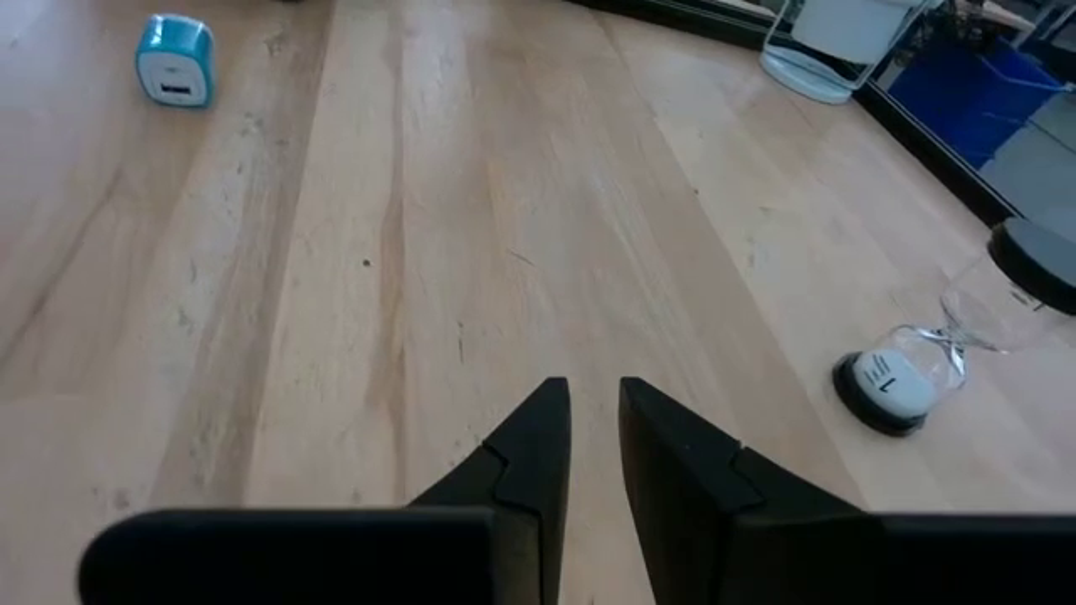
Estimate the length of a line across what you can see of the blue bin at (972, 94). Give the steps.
Actual span ~ 58.6 cm
Opposite edges: (928, 46), (1019, 128)
Apparent span = sqrt((1019 - 928)**2 + (128 - 46)**2) = 122 px
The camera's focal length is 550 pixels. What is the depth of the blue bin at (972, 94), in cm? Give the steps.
Distance from the camera = focal length * actual span / apparent span = 550 * 58.6 / 122 = 264.2 cm
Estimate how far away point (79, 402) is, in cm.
16.8
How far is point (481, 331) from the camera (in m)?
0.232
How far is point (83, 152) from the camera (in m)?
0.235
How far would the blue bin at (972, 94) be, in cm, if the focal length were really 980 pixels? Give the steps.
Distance from the camera = focal length * actual span / apparent span = 980 * 58.6 / 122 = 470.7 cm
